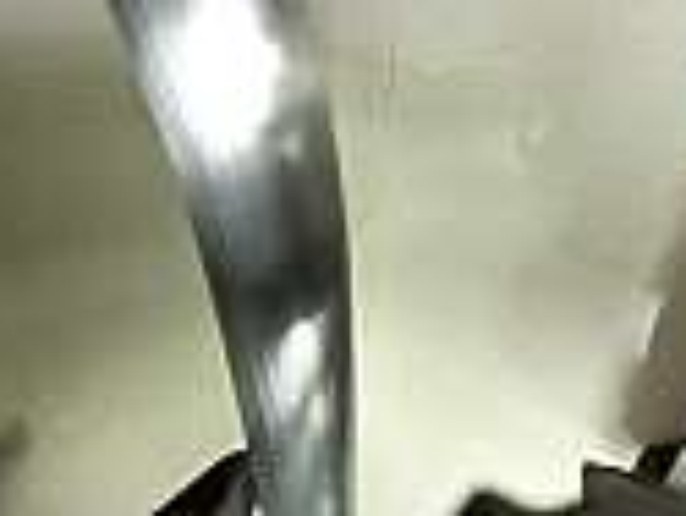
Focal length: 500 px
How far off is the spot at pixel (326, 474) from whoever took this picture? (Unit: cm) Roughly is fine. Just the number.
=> 20
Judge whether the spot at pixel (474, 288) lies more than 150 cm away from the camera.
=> nope
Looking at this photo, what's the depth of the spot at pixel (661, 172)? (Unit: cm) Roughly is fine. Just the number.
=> 66
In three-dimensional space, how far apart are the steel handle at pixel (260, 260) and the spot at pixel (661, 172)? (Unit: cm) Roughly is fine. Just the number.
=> 69
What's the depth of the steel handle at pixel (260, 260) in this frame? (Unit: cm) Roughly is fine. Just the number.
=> 15
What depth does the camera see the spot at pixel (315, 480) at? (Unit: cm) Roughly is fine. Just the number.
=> 20
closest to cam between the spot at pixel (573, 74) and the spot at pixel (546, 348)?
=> spot at pixel (573, 74)
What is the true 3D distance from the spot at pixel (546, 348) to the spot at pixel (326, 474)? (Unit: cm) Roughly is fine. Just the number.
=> 73
